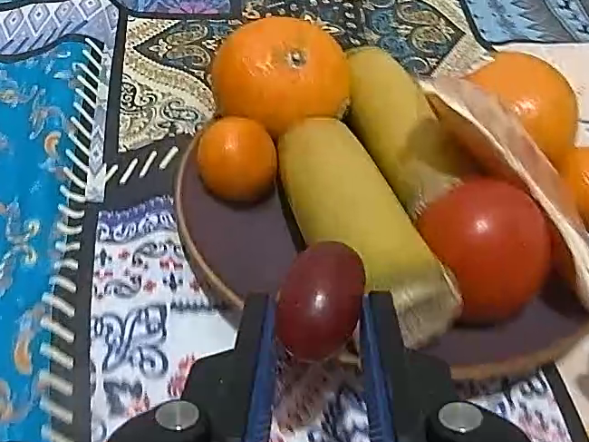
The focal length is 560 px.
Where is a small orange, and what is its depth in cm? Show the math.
Location: (237, 150)
Edges: (236, 117), (236, 202)
Size in pixels = 202 - 117 = 85 px
Real size ≈ 3.4 cm
Depth = focal length × real size / size in pixels = 560 × 3.4 / 85 = 22.4 cm
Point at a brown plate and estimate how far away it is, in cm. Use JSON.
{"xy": [242, 248], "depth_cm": 20.0}
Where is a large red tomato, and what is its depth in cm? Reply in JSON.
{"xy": [484, 231], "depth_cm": 17.2}
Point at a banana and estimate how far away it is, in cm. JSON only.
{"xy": [338, 194], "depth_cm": 18.9}
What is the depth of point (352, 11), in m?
0.35
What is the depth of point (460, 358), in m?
0.17
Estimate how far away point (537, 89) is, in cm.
23.5
